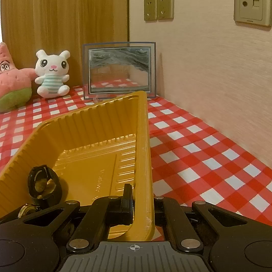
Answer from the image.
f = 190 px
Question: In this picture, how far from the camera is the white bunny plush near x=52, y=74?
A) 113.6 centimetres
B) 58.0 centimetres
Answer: B)

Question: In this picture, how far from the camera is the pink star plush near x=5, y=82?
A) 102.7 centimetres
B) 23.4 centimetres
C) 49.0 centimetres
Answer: C)

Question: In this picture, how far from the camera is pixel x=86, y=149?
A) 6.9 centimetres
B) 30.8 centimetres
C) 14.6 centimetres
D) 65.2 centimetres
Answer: B)

